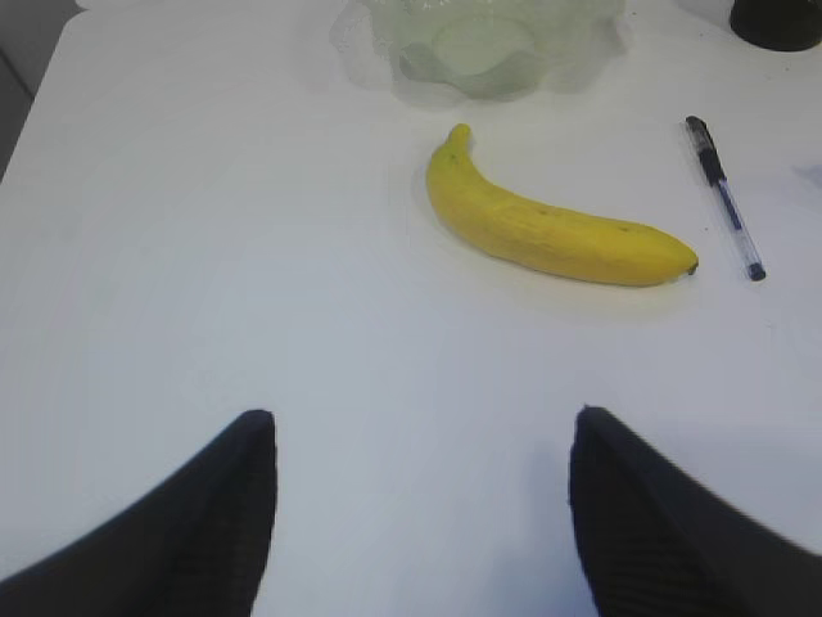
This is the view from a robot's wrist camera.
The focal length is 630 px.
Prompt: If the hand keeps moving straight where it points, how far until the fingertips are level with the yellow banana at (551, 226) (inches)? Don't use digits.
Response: Eleven inches.

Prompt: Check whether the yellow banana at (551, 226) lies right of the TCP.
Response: Yep.

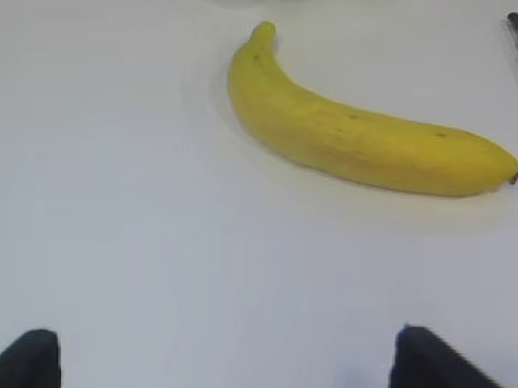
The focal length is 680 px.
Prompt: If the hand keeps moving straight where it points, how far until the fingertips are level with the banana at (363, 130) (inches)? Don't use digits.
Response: Eleven inches.

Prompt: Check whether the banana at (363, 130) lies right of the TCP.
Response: Yep.

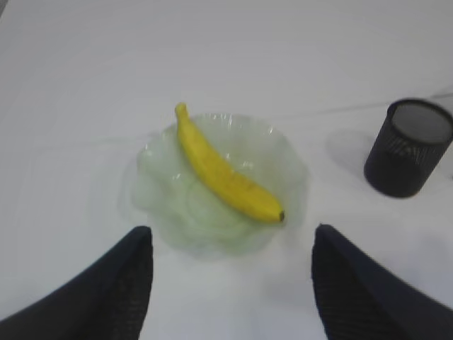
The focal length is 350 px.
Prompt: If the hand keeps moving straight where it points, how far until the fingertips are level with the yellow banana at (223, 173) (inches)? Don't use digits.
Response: Thirteen inches.

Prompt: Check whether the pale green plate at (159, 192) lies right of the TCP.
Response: Nope.

